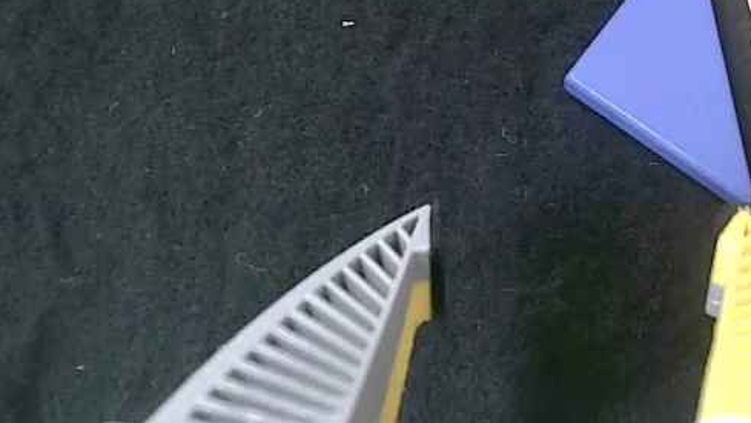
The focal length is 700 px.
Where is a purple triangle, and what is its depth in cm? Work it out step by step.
Position in the image: (670, 76)
Edge pixels: (572, 95), (723, 62)
Size in pixels = √((723 − 572)² + (95 − 62)²) = 155 px
Physical size ≈ 3.3 cm
Distance from the camera = focal length × physical size ÷ size in pixels = 700 × 3.3 ÷ 155 = 14.9 cm
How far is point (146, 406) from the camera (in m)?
0.152
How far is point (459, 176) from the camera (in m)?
0.156
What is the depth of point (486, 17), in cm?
16.6
